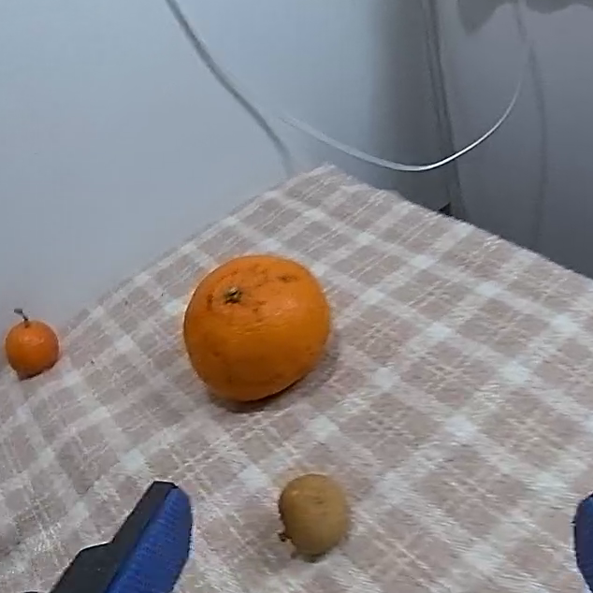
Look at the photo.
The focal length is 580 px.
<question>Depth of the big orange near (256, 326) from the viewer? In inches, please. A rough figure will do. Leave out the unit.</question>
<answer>10</answer>
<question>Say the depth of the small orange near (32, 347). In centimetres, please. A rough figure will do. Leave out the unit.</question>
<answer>31</answer>
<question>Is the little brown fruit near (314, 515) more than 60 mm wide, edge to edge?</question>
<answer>no</answer>
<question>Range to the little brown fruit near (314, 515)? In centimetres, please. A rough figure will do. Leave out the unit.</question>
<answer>20</answer>
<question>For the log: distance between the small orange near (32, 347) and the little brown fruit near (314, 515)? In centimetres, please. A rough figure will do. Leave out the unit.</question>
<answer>23</answer>
